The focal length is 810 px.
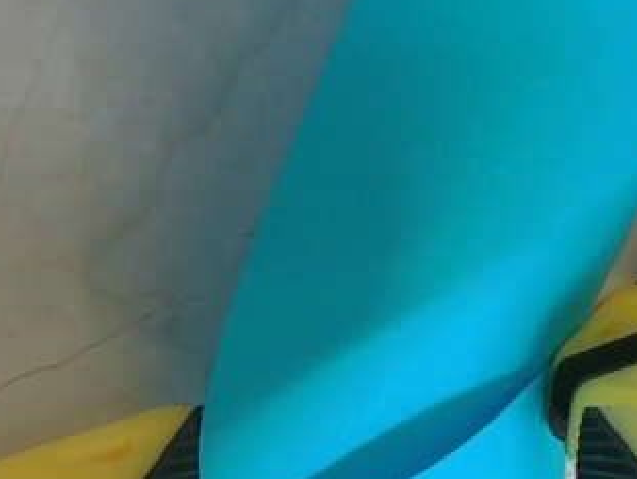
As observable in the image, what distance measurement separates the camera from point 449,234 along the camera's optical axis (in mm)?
107

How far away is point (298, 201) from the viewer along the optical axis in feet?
0.314

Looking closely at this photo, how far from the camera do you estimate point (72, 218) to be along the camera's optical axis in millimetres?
87

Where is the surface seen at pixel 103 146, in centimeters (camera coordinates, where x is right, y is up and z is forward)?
(-2.3, 1.0, 8.7)

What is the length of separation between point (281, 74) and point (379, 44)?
0.043ft

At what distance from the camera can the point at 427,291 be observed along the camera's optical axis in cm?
10.9

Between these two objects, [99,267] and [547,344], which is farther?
[547,344]

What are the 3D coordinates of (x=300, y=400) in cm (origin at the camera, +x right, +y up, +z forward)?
(-0.2, -2.0, 10.4)

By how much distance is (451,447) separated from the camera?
129mm

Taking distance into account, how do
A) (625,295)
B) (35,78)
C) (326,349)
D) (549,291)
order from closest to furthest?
(35,78) < (326,349) < (549,291) < (625,295)

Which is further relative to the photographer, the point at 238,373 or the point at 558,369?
the point at 558,369

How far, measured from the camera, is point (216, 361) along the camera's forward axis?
0.106 meters

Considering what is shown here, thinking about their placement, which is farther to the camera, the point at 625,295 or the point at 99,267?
the point at 625,295

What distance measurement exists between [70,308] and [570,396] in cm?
9.2

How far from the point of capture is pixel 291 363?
10.1cm

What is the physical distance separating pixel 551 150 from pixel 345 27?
39 millimetres

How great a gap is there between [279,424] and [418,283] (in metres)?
0.025

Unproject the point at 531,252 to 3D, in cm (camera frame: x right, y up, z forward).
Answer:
(3.3, -0.2, 12.2)

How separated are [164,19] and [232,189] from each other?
0.023 meters

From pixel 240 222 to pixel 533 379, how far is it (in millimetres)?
69

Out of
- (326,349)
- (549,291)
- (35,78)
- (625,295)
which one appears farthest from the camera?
(625,295)

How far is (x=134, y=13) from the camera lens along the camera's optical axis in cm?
8.4

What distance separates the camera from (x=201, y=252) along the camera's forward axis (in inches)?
3.91
